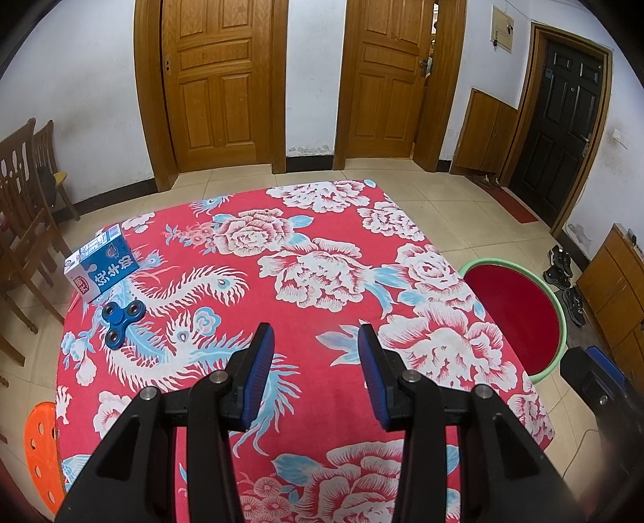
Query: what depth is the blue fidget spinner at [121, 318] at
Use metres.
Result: about 0.219 metres
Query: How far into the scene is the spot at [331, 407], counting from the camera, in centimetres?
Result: about 19.1 centimetres
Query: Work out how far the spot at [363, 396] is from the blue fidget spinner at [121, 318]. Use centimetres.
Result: about 28.1 centimetres
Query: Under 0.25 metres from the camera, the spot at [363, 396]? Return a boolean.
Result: true
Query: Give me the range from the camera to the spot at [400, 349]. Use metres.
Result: about 0.232 metres
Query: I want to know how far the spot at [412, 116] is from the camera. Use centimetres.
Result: about 183.3 centimetres
